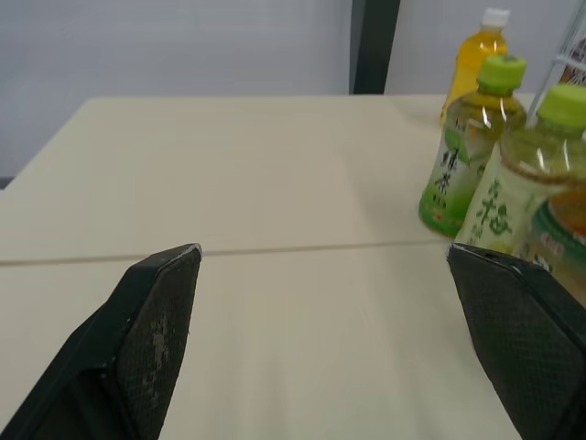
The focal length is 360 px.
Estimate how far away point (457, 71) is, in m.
0.485
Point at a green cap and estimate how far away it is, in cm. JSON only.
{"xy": [562, 107], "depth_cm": 21.2}
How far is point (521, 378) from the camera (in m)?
0.072
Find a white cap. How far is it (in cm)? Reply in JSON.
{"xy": [495, 17], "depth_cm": 44.4}
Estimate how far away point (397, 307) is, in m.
0.272
